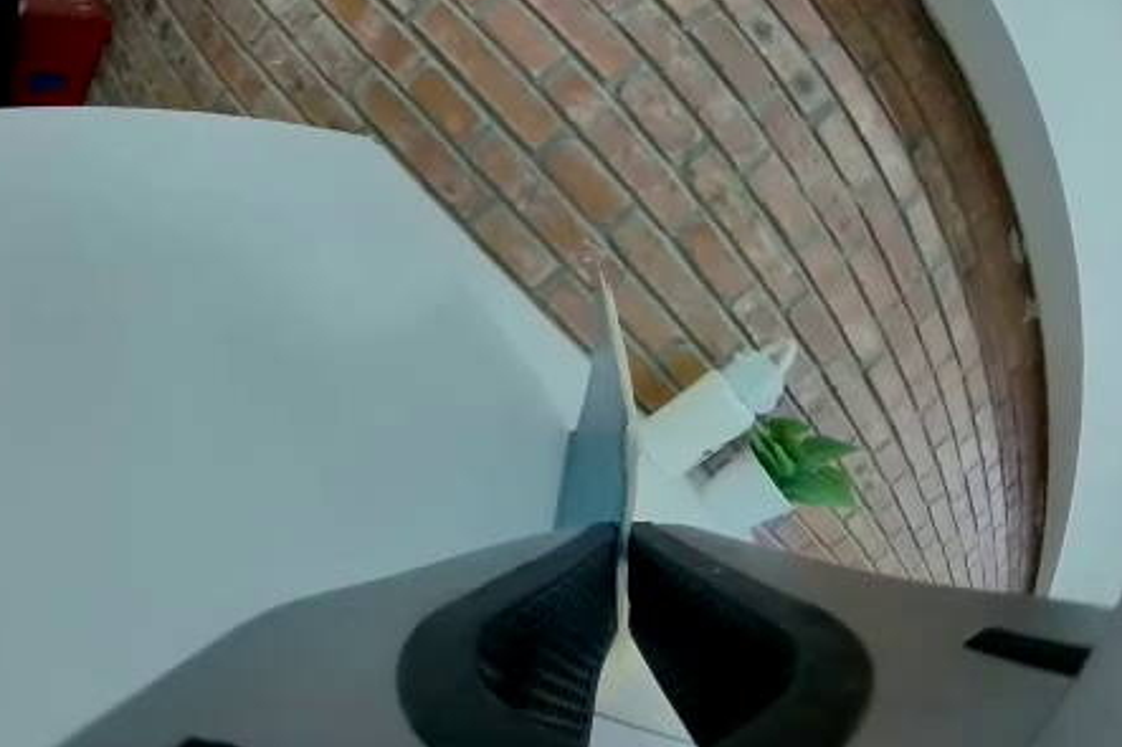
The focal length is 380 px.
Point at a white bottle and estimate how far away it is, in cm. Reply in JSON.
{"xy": [733, 396], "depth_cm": 43.7}
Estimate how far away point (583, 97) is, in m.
0.42
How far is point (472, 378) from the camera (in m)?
0.28
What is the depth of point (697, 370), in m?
0.55
